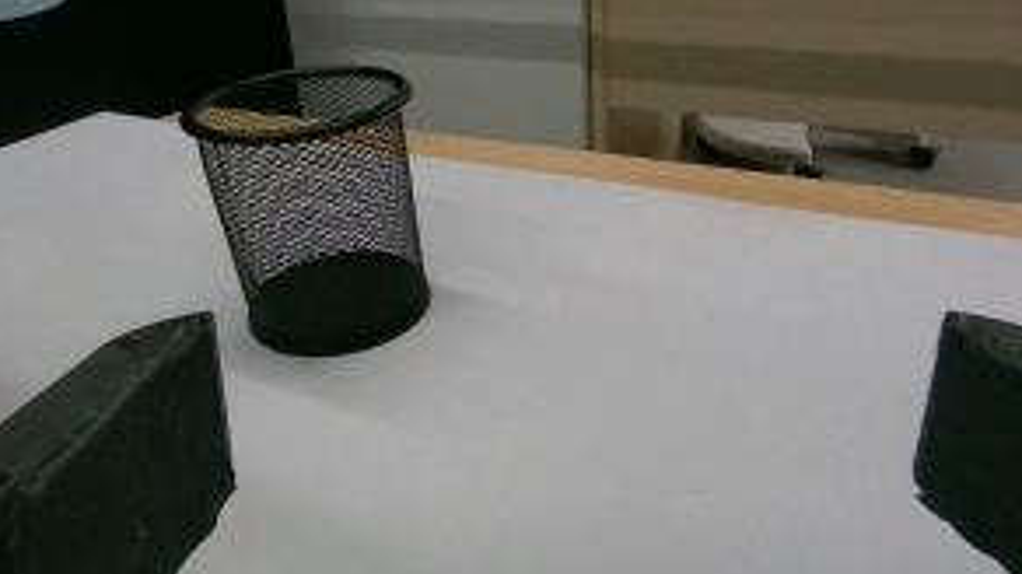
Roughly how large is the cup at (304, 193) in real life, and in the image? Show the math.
True size ≈ 12.6 cm
Edge pixels: (291, 71), (322, 356)
Size in pixels = √((322 − 291)² + (356 − 71)²) = 287 px
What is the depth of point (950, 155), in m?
1.99
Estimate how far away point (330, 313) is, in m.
0.31
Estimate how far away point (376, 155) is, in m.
0.29
